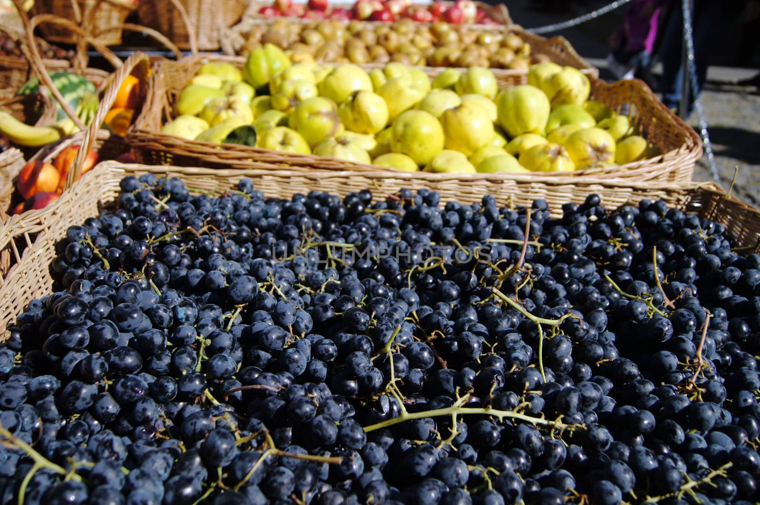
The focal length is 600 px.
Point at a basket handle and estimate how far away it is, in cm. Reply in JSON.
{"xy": [104, 110], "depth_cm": 58.0}
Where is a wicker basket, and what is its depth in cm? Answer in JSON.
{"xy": [241, 155], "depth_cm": 61.8}
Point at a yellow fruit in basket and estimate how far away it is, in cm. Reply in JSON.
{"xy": [343, 150], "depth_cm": 68.9}
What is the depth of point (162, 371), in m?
0.379
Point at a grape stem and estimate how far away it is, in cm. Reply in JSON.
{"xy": [537, 323], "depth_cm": 41.0}
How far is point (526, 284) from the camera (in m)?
0.466
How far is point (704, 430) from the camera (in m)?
0.370
